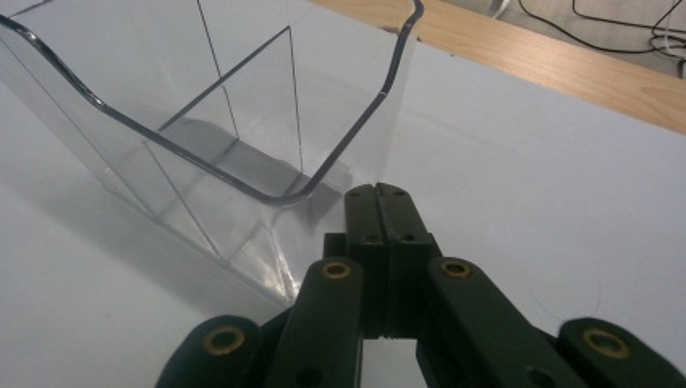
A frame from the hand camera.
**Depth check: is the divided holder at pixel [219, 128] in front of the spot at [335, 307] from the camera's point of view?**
No.

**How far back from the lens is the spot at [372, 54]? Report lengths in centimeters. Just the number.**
23.8

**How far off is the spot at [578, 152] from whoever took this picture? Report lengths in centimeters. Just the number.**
19.6

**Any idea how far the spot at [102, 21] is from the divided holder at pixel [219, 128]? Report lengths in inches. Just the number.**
2.7

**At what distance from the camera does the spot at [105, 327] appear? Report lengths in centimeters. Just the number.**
13.7

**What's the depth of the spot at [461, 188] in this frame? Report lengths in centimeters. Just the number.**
18.0

